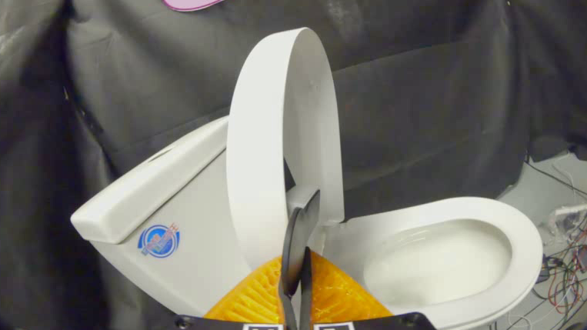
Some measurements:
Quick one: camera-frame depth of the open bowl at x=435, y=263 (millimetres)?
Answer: ~435 mm
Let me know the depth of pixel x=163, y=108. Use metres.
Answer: ~0.567 m
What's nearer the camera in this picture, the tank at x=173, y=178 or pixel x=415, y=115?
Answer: the tank at x=173, y=178
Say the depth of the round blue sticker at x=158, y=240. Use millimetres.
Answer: ~232 mm
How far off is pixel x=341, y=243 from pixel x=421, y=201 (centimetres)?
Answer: ~46.9 cm
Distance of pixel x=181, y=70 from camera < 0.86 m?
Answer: yes
